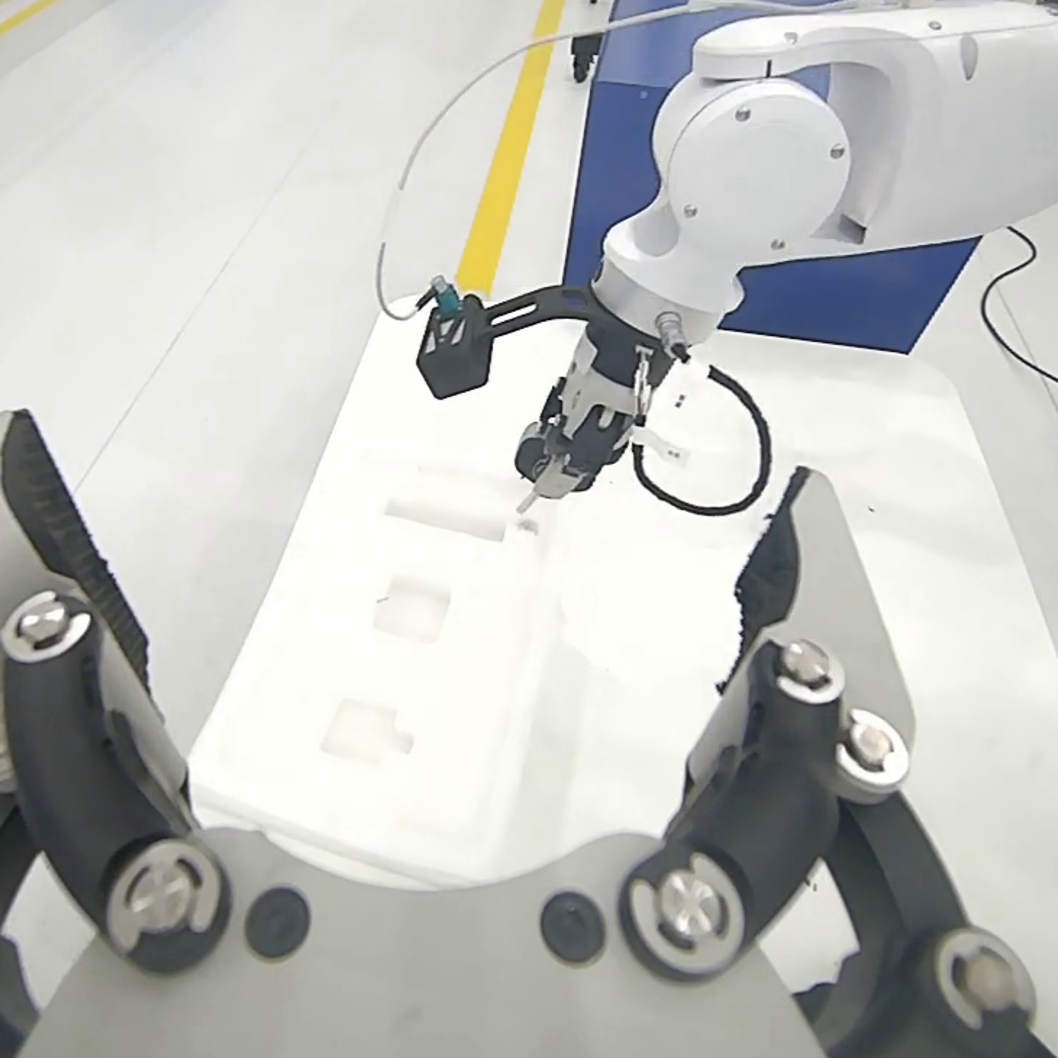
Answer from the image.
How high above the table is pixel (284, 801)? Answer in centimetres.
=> 4.3
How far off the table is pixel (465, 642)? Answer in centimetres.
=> 3.4
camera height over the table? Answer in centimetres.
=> 48.6
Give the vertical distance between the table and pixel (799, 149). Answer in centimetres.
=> 34.7
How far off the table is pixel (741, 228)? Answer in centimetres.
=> 31.1
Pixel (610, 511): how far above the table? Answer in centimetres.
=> 0.0
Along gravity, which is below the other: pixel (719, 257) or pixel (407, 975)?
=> pixel (719, 257)
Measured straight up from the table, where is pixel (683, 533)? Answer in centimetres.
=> 0.0
